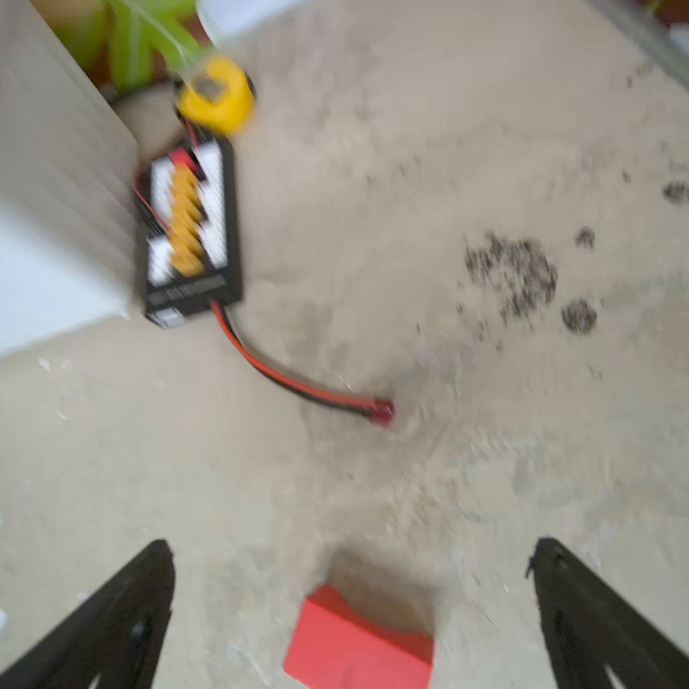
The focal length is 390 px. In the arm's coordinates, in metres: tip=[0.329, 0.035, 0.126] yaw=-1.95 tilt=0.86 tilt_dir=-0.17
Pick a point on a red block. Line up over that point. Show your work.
Red block: pixel (343, 654)
Spot straight below the gripper: (401, 530)
Offset right in the image ~ -0.024 m
Offset up in the image ~ -0.044 m
Image right, in the arm's axes = (cos(yaw), sin(yaw)) = (cos(-1.95), sin(-1.95)) = (-0.370, -0.929)
Image up, in the arm's axes = (-sin(yaw), cos(yaw)) = (0.929, -0.370)
Move = offset right * image right + offset up * image up = -0.024 * (-0.370, -0.929) + (-0.044) * (0.929, -0.370) = (-0.032, 0.039) m
New position = tip + move = (0.329, 0.035) + (-0.032, 0.039) = (0.297, 0.074) m
Length of the move = sqrt((-0.032)**2 + 0.039**2) = 0.050 m
Lined up already (within 0.02 m)? 0.050 >= 0.02, so no
